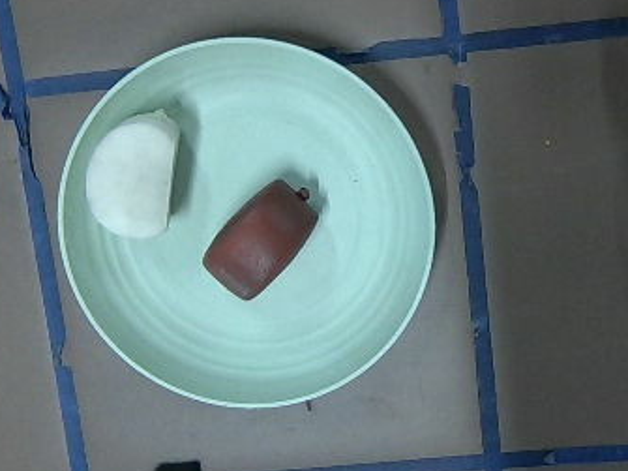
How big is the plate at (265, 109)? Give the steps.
Actual size: about 20.3 cm
Edge pixels: (59, 222), (433, 222)
Apparent size = 433 - 59 = 374 px
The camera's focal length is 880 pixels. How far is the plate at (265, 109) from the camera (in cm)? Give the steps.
Distance from the camera = focal length * actual size / apparent size = 880 * 20.3 / 374 = 47.8 cm
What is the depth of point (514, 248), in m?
0.495
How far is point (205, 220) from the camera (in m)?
0.491
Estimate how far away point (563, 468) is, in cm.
52.3
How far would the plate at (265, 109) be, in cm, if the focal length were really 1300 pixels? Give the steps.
Distance from the camera = focal length * actual size / apparent size = 1300 * 20.3 / 374 = 70.6 cm
